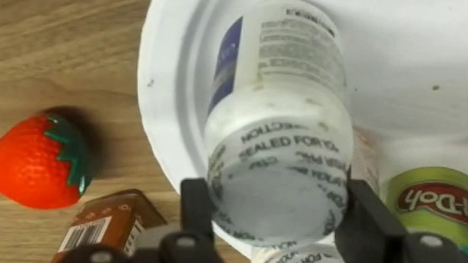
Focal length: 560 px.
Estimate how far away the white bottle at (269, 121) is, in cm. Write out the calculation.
Real size ≈ 4.1 cm
Endpoints: (205, 127), (348, 115)
Size in pixels = √((348 − 205)² + (127 − 115)²) = 144 px
Depth = focal length × real size ÷ size in pixels = 560 × 4.1 ÷ 144 = 15.9 cm
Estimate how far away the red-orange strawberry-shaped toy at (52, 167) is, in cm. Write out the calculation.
Real size ≈ 4.5 cm
Endpoints: (2, 138), (87, 187)
Size in pixels = √((87 − 2)² + (187 − 138)²) = 98 px
Depth = focal length × real size ÷ size in pixels = 560 × 4.5 ÷ 98 = 25.7 cm
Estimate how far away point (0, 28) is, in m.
0.253
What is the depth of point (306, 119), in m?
0.156
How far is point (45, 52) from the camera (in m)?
0.255
